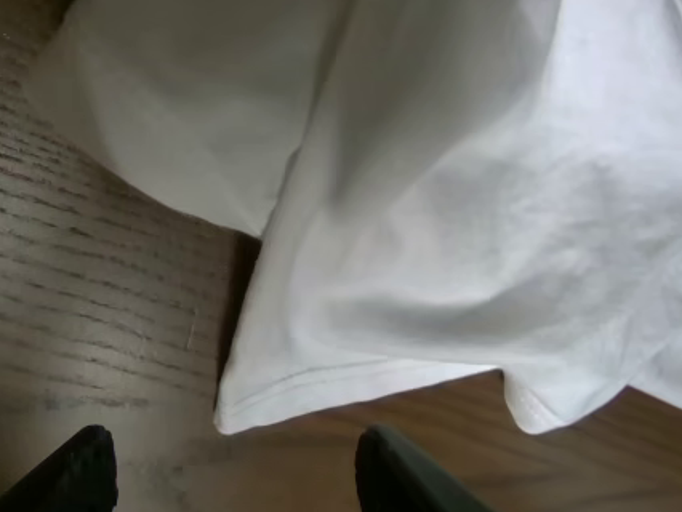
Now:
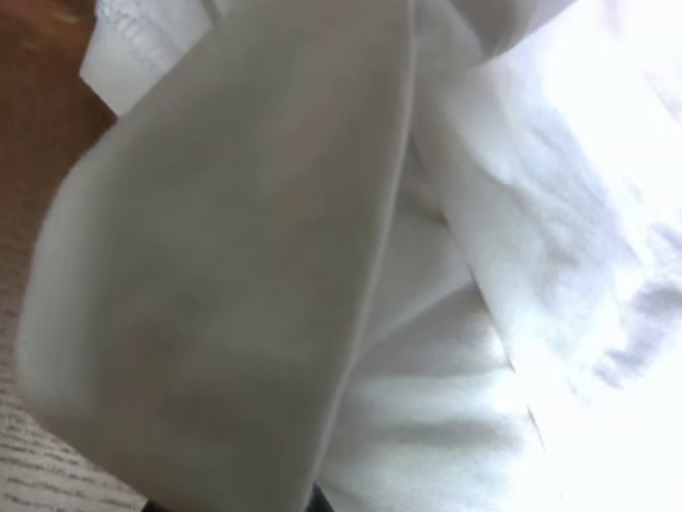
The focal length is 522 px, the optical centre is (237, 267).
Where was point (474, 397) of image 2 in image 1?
[480, 140]
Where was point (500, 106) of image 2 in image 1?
out of view
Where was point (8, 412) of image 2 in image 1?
out of view
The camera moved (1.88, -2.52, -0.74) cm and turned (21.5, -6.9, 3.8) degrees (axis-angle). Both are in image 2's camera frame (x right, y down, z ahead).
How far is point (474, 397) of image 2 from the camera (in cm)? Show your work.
Same point in image 1: (480, 140)
Lens distortion: small
Without the rotation = (480, 140) rotated by (-21.5, 6.9, -3.8) degrees = (551, 318)
Shift in y = 318 - 397 = -79 px
Pixels from centre = 318 - 267 = 51 px
Depth = (focal length * move down - pixels from centre * move ahead) / shift = (522 * (-2.52) - 51 * (-0.74)) / (-79) = (-1315.44 - (-37.74)) / (-79) = -1277.7 / (-79) = 16.2 cm
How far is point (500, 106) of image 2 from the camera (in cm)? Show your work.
Same point in image 1: out of view, so can't triangulate
Depth by eye: about 15.4 cm
